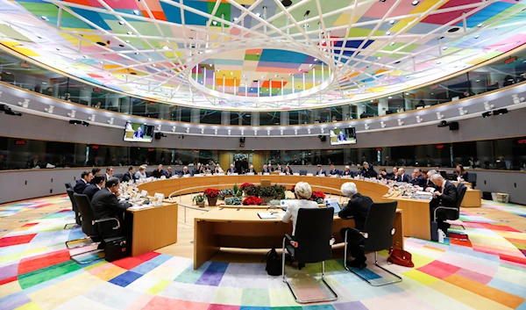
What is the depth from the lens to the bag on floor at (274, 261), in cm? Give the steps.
Opposite edges: (274, 247), (274, 276)
Physical size across the view ≈ 39.7 cm
Size in pixels = 276 − 247 = 29 px
Focal length ≈ 210 px
Distance from the camera = focal length × physical size ÷ size in pixels = 210 × 39.7 ÷ 29 = 287.5 cm
